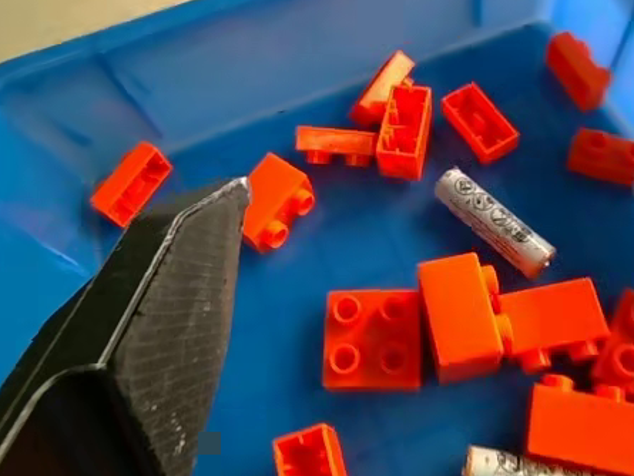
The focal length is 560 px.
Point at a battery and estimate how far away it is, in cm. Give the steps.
Location: (496, 223)
Edge pixels: (439, 179), (544, 265)
Apparent span = √((544 - 439)² + (265 - 179)²) = 136 px
True span ≈ 4.6 cm
Distance from the camera = focal length × true span / apparent span = 560 × 4.6 / 136 = 18.9 cm
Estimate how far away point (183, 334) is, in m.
0.069
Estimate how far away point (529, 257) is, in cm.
18.4
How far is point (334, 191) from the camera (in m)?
0.217
